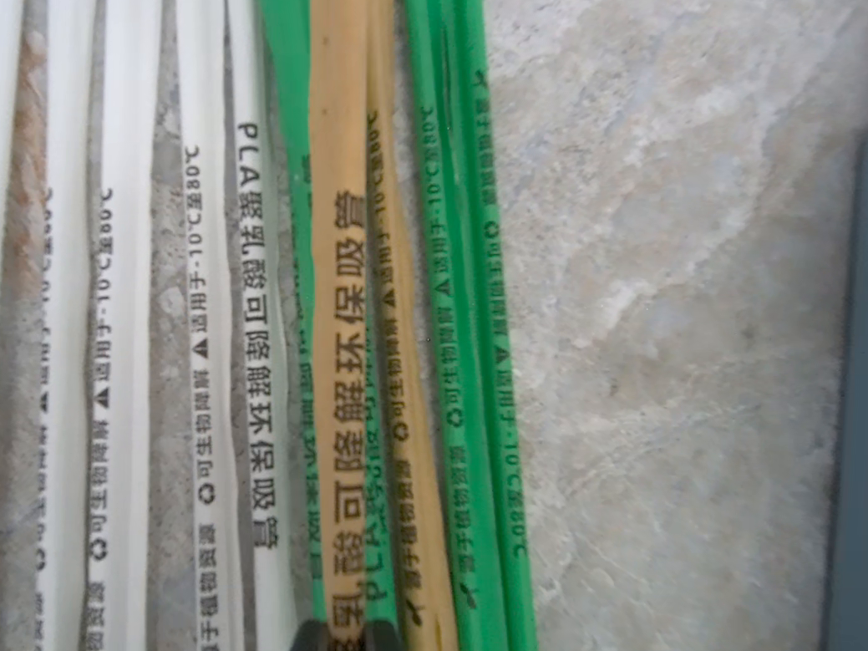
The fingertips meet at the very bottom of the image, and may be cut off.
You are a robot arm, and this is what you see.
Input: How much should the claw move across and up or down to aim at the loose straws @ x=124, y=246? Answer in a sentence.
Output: Aligning the claw with the loose straws @ x=124, y=246 in the gripper's frame takes 5.0 centimetres left and 4.5 centimetres up.
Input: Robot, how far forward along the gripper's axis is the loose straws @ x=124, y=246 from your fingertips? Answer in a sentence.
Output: Along the tool axis, the loose straws @ x=124, y=246 sit beyond the tool tip by 5.6 centimetres.
